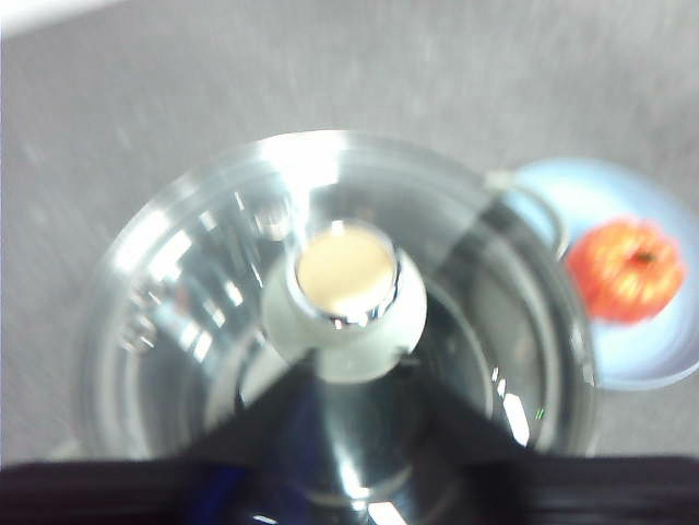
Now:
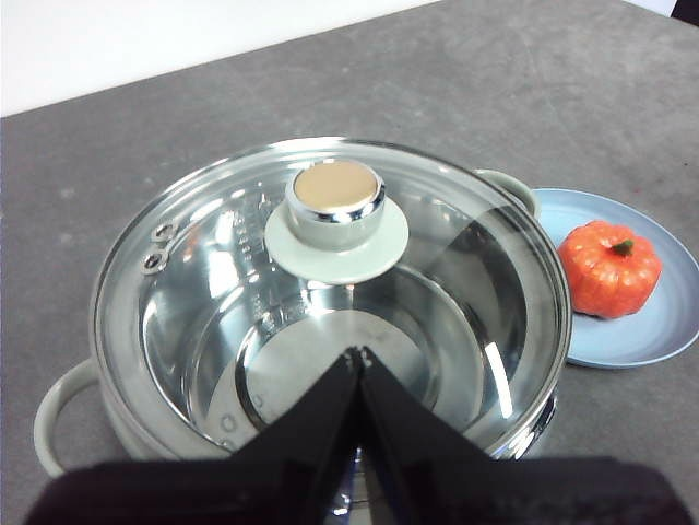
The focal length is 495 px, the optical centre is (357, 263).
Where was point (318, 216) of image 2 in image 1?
[327, 318]
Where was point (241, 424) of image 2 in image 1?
hidden
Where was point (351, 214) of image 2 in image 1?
[367, 313]
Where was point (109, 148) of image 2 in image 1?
[77, 97]
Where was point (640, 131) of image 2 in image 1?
[673, 83]
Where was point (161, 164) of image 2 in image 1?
[137, 120]
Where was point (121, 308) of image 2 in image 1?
[105, 376]
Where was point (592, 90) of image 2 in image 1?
[624, 25]
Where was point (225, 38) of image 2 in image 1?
out of view
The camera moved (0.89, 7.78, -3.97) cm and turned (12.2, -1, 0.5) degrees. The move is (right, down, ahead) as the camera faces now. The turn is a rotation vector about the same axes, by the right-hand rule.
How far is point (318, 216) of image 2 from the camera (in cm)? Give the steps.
Match in image 1: (327, 318)
Lens distortion: small
With the camera's turn undone = (327, 318) rotated by (-12.2, 1, -0.5) degrees = (335, 429)
Parallax in y = 429 − 216 = 213 px
Pixels from centre = 429 − 263 = 166 px
Depth = (focal length × move down − pixels from centre × move ahead) ÷ parallax = (495 × 7.78 − 166 × (-3.97)) ÷ 213 = (3851.1 − (-659.02)) ÷ 213 = 4510.12 ÷ 213 = 21.2 cm
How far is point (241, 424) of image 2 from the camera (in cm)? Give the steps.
Match in image 1: hidden, so can't triangulate
Estimated depth ≈ 29.6 cm
